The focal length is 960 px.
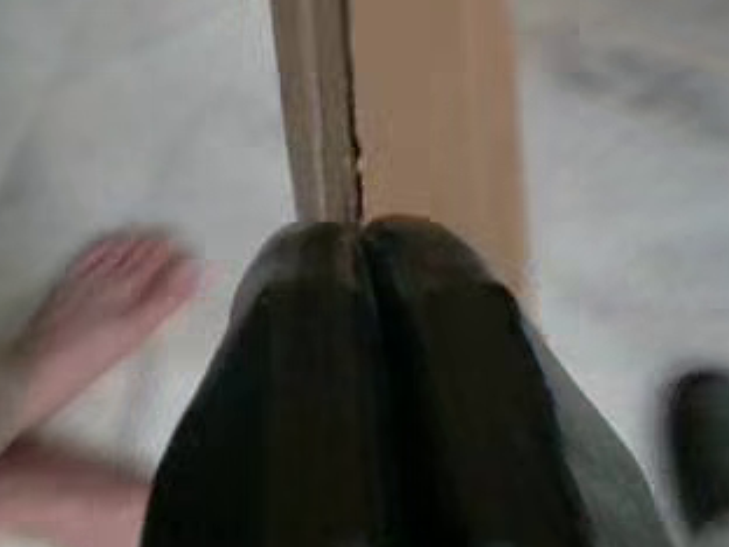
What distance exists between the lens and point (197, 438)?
66mm

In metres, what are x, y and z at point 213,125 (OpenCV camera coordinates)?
(-0.125, -0.123, 0.778)

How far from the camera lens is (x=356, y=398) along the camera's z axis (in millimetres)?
65

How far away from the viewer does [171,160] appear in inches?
31.04

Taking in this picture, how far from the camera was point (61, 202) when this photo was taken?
2.662 feet

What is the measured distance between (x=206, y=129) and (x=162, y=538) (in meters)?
0.740

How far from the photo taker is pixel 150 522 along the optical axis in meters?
0.065

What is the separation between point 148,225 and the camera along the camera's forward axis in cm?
79.4

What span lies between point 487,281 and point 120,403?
76.8cm

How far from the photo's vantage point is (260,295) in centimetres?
7.5

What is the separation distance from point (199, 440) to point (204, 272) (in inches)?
28.73

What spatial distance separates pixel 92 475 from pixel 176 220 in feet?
0.722

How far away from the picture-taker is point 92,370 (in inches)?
30.23

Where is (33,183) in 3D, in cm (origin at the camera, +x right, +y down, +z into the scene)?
(-29.0, -7.9, 81.6)

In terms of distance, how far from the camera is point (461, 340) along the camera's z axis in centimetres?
7.1

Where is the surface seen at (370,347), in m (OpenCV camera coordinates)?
(0.000, 0.005, 0.070)
